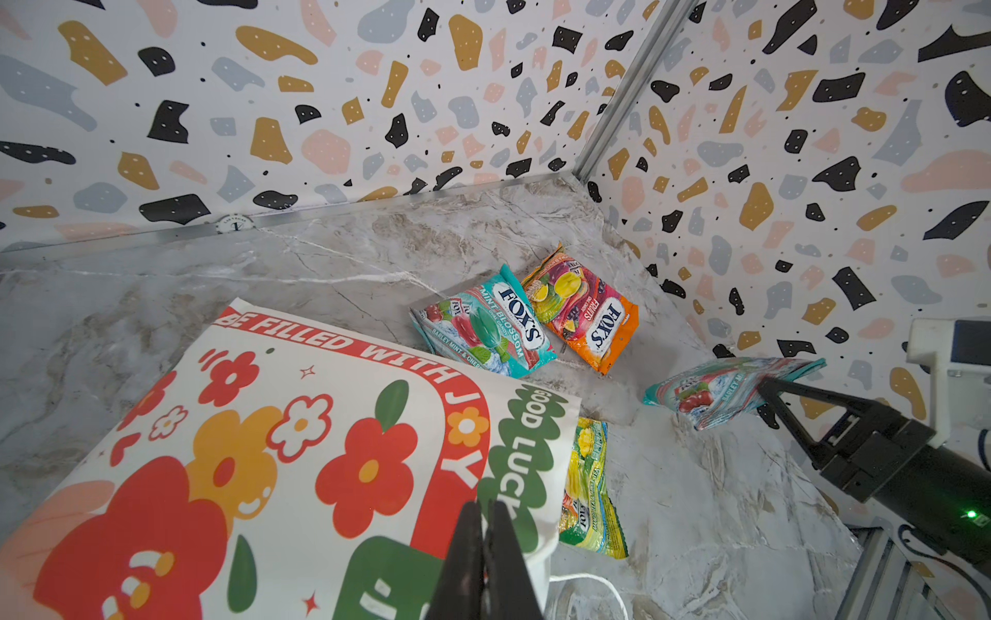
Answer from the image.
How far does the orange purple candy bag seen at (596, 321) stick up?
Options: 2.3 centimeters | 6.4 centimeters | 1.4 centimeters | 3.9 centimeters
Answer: 3.9 centimeters
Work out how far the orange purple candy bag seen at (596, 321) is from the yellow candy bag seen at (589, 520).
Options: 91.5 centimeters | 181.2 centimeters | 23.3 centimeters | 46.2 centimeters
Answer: 23.3 centimeters
